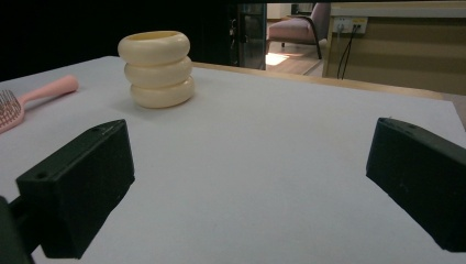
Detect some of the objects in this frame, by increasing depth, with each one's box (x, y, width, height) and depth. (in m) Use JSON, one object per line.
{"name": "cream ribbed cup", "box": [118, 31, 77, 77], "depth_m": 0.333}
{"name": "white power outlet", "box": [333, 16, 35, 18], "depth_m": 1.338}
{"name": "purple armchair", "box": [266, 3, 65, 56], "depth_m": 3.052}

